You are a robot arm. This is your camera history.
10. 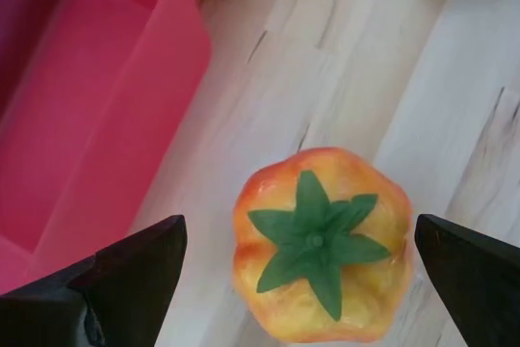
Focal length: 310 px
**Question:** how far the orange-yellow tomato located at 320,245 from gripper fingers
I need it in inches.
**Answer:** 0.3 inches.

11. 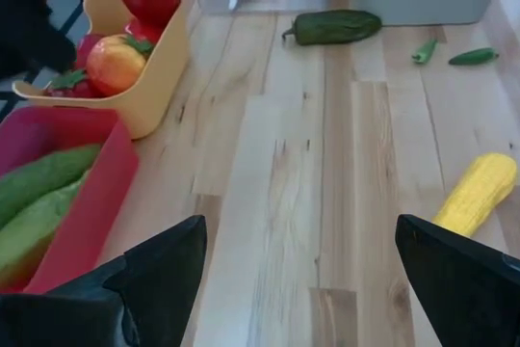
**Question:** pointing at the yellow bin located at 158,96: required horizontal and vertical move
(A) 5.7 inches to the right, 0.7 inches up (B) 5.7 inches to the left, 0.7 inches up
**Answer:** B

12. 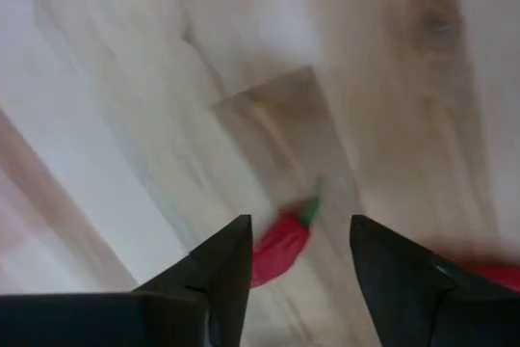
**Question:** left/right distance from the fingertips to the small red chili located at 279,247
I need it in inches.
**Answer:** 0.3 inches to the left.

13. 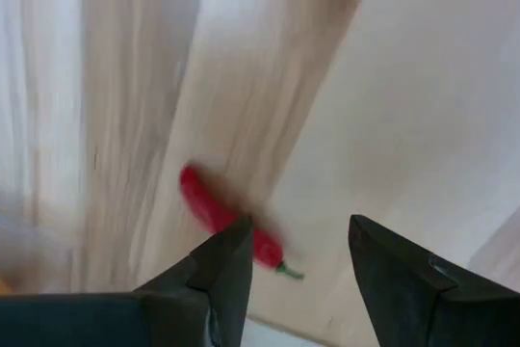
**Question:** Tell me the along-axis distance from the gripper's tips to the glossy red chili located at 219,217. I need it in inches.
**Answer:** 0.5 inches.

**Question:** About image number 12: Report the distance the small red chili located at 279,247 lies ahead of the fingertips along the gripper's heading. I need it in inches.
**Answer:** 0.6 inches.

